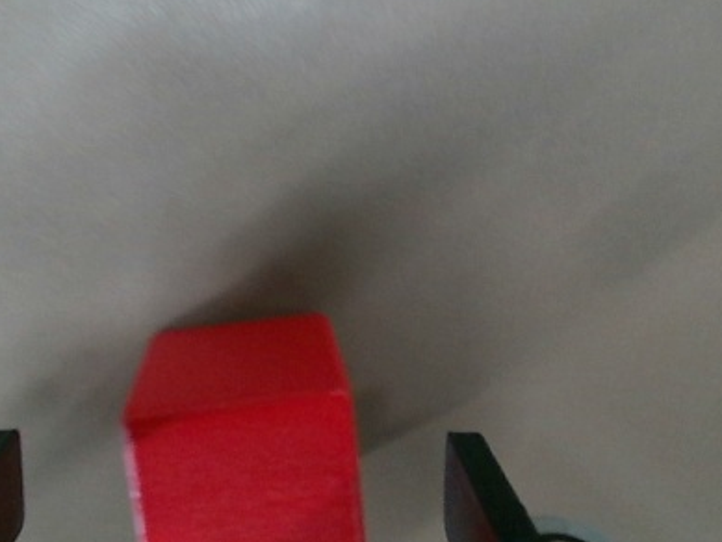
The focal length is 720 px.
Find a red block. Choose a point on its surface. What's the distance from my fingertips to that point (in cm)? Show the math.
Where the fingertips would meet: pixel (235, 449), depth ≈ 16.4 cm
Red block: pixel (240, 411), depth ≈ 15.1 cm
Ahead = object depth - fingertip depth = 15.1 - 16.4 = -1.3 cm
Right of the fingertips ≈ 0.2 cm
Down from the fingertips ≈ -1.3 cm
Straight-line distance = √(ahead² + right² + down²) = √((-1.3)² + 0.2² + (-1.3)²) = 1.8 cm
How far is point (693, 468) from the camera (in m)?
0.211
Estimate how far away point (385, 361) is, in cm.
20.1
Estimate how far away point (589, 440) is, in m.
0.208
